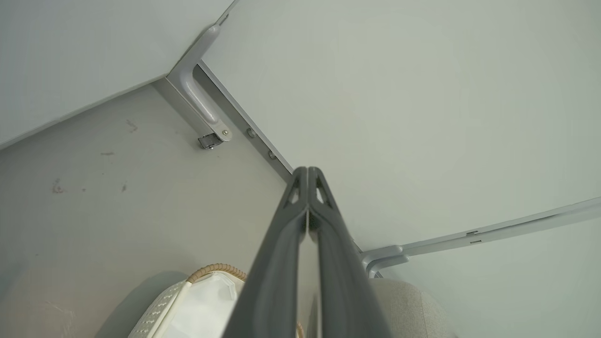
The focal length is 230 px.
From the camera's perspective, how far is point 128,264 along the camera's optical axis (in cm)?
38.6

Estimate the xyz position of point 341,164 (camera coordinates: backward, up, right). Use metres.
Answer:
(-0.706, -0.009, 0.123)

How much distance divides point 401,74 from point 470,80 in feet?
0.482

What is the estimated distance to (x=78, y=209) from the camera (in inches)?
14.20

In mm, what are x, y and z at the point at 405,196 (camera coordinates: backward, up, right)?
(-721, -112, 330)

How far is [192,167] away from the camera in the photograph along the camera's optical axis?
56.1 cm

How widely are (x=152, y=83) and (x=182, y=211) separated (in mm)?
330

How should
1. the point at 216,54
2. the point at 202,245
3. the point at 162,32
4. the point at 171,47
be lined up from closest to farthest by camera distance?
1. the point at 162,32
2. the point at 171,47
3. the point at 202,245
4. the point at 216,54

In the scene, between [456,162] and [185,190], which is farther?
[456,162]

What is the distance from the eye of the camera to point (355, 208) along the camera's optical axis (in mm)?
798

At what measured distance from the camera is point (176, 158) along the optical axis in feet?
1.765

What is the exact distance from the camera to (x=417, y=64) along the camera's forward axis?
1.647 feet

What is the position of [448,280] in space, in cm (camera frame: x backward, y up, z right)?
(-91.5, -49.2, 60.2)

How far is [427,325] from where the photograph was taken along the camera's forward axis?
51.6 cm

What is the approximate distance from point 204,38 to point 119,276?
458 millimetres

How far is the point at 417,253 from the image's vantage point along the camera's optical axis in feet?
2.833

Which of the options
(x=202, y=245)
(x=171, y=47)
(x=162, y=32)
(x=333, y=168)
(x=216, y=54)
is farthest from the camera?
(x=333, y=168)

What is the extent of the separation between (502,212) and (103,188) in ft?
3.333

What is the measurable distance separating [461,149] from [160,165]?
740mm

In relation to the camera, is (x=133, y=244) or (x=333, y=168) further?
(x=333, y=168)

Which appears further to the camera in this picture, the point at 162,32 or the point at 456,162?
the point at 456,162

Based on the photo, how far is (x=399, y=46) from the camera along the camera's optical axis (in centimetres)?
49.1

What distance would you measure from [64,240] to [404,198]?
800mm
